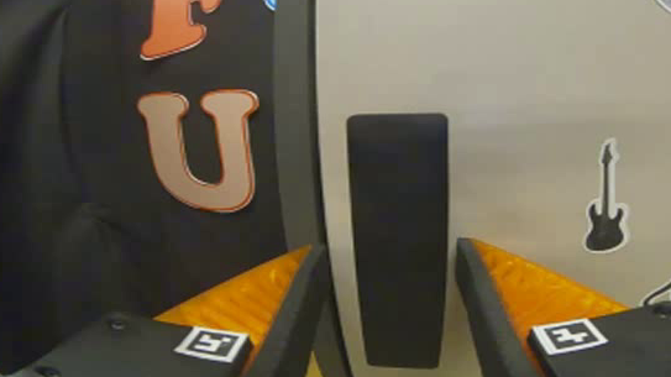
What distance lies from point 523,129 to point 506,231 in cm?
4.8

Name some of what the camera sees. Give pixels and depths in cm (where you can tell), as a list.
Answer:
- pale sticker-decorated cabinet door [576, 57]: 13.0 cm
- dark upright rectangular handle [397, 236]

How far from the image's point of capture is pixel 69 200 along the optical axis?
2.926 ft

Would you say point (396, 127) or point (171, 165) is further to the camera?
point (171, 165)

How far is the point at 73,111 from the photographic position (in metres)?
0.876

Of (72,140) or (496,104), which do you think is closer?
(496,104)

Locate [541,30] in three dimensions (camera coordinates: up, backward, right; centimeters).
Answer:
(6.8, -13.0, 7.9)

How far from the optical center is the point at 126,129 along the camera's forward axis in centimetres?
81.1

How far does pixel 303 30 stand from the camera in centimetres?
14.9

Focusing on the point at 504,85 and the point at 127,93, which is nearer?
the point at 504,85

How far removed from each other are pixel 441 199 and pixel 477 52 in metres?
0.066

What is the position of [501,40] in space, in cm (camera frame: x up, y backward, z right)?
(6.3, -13.4, 6.3)

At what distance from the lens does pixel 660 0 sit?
4.27 inches

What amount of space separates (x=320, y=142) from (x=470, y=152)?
2.26 inches

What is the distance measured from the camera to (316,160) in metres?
0.160

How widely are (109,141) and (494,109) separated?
36.13 inches

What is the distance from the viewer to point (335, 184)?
15.9 centimetres

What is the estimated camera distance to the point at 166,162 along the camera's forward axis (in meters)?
0.773
